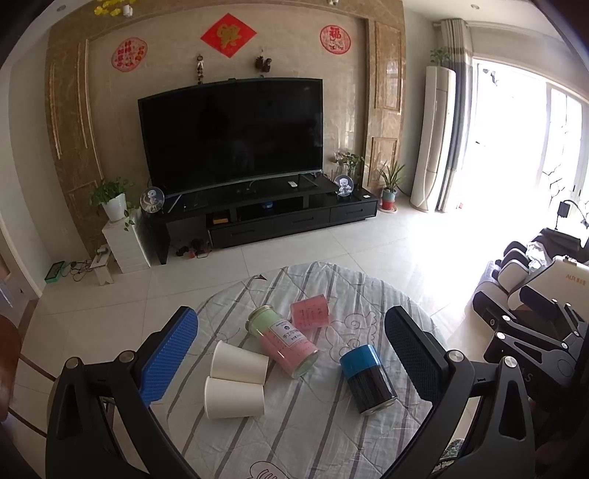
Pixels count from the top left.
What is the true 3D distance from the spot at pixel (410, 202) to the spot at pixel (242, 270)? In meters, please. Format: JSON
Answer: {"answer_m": 2.18}
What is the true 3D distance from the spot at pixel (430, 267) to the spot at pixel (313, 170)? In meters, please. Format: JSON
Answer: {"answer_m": 1.30}
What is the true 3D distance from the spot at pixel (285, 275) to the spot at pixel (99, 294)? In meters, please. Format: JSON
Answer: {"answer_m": 1.78}
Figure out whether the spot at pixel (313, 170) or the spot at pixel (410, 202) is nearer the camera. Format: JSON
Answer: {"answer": "spot at pixel (313, 170)"}
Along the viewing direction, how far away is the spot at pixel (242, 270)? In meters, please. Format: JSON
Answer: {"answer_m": 1.62}
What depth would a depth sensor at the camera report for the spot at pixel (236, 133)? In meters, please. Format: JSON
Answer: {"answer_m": 1.54}
